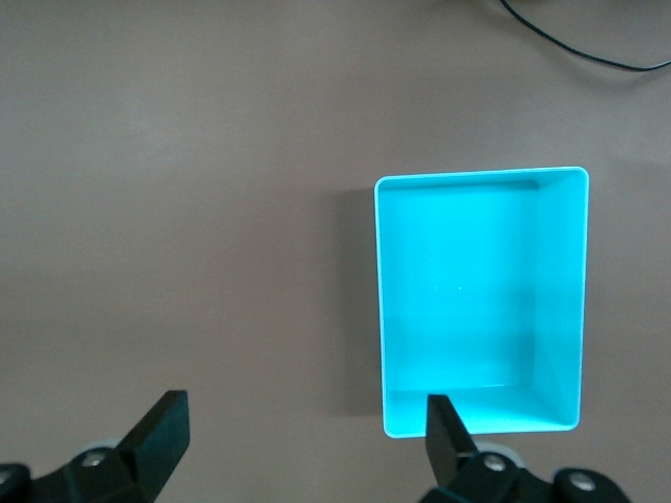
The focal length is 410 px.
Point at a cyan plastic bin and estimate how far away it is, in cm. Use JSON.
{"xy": [480, 248], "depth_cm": 57.0}
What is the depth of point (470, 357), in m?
0.596
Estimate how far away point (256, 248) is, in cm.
57.7
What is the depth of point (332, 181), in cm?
56.2
